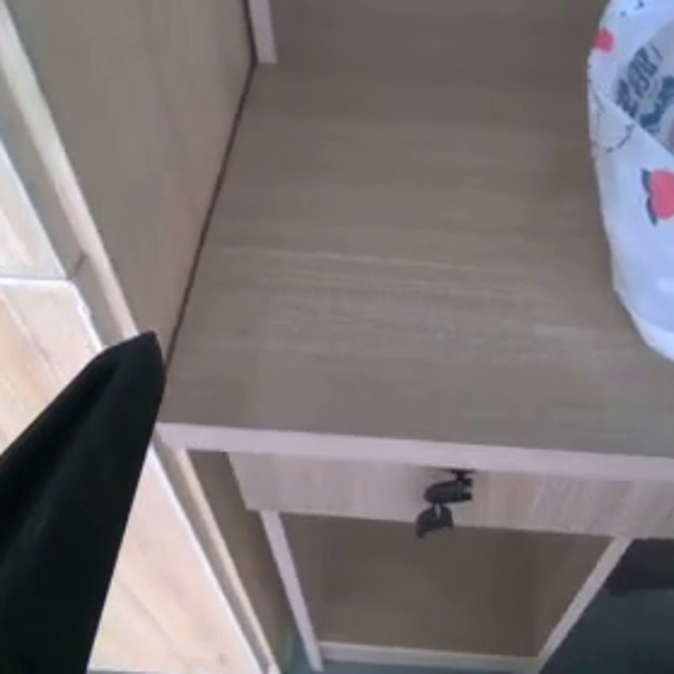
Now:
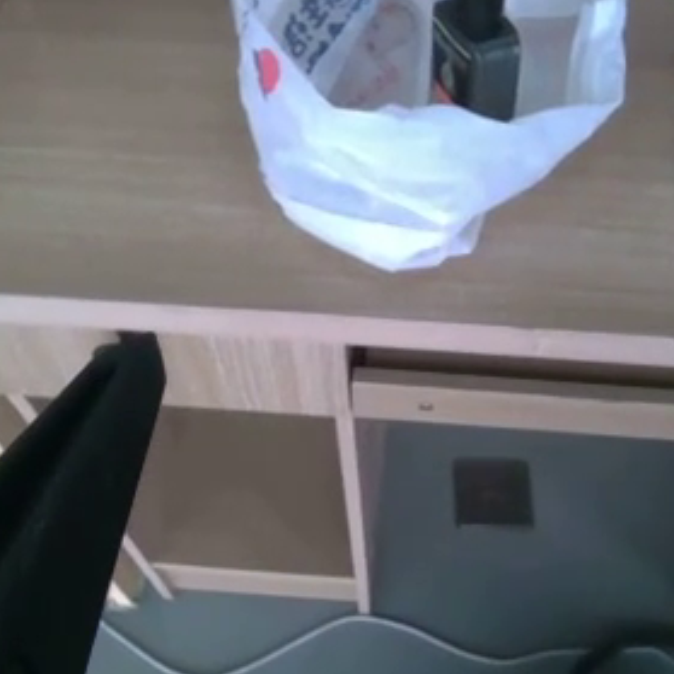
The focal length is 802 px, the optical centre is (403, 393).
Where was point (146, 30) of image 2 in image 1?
[417, 112]
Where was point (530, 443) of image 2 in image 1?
hidden
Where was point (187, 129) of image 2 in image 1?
[496, 232]
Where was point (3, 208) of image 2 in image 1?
[322, 329]
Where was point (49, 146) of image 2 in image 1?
[351, 252]
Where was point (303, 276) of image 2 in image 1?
out of view
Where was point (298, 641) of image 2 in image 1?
out of view
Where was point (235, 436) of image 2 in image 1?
hidden
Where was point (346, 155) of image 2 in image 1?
out of view
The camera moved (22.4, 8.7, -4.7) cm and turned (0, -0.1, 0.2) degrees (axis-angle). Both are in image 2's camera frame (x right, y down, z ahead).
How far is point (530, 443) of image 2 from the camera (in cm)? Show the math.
Same point in image 1: hidden, so can't triangulate
Estimated depth ≈ 130.3 cm
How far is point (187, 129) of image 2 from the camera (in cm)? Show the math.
Same point in image 1: (496, 232)
Lens distortion: small
With the camera's turn undone = (496, 232) rotated by (0, 0.1, -0.2) degrees = (497, 232)
Disparity in x = 497 − 187 = 310 px
Pixels from centre = 497 − 403 = 94 px
Depth = (focal length × move right − pixels from centre × move ahead) / disparity = (802 × 22.4 − 94 × (-4.7)) / 310 = (17964.8 − (-441.8)) / 310 = 18406.6 / 310 = 59.4 cm
